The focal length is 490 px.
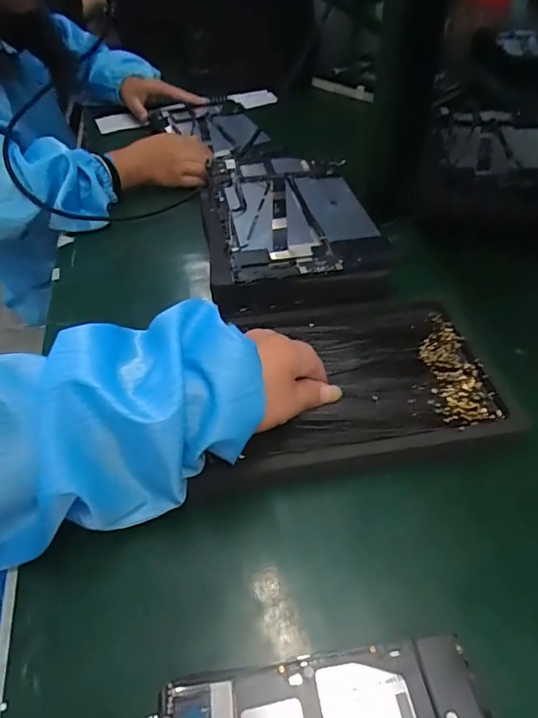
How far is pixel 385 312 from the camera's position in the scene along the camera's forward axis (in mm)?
430

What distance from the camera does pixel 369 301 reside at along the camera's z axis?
17.08 inches

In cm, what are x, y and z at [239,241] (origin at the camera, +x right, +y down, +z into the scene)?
(-2.8, -10.9, 45.0)

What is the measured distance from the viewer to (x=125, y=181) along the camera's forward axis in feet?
2.03

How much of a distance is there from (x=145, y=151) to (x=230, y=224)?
0.730 ft

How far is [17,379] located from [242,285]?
0.20m

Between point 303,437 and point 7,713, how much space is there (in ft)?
0.74

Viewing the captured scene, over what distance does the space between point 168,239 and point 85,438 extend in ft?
1.22

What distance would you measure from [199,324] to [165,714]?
0.20 m

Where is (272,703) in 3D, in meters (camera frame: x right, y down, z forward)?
(0.002, 0.163, 0.231)

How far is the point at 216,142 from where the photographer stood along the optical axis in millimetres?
711

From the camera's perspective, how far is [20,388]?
0.828 ft

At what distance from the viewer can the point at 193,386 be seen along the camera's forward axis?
279mm

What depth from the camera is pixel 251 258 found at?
1.420 feet

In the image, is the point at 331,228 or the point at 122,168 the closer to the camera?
the point at 331,228

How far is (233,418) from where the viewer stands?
0.898 ft

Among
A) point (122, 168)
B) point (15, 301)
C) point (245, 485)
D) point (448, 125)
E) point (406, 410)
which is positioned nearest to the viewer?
point (245, 485)

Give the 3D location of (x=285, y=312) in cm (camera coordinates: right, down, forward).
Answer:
(1.5, -4.1, 43.4)

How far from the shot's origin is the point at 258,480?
0.32 m

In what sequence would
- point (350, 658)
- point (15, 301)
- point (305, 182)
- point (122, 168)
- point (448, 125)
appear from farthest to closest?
1. point (15, 301)
2. point (448, 125)
3. point (122, 168)
4. point (305, 182)
5. point (350, 658)

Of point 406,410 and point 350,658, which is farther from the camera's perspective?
point 406,410

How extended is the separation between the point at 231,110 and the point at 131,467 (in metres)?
0.68

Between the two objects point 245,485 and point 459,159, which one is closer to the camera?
point 245,485
